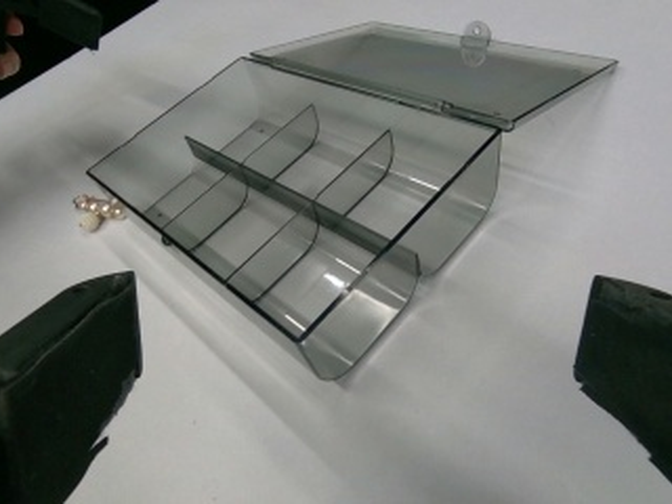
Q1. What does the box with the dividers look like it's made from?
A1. Tinted see-through plastic

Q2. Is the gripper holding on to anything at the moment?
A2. No, its dark jaws are apart with nothing held between them.

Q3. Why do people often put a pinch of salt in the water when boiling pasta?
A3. The salt seasons the pasta as it cooks, so it tastes better.

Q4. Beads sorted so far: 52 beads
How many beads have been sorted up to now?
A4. 52 beads

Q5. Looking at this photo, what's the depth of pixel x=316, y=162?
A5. 0.275 m

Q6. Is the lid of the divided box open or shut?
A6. Wide open

